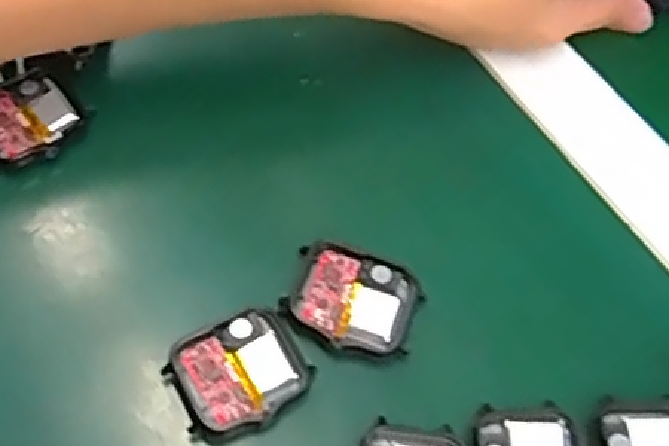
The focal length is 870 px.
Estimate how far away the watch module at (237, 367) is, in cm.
30.9
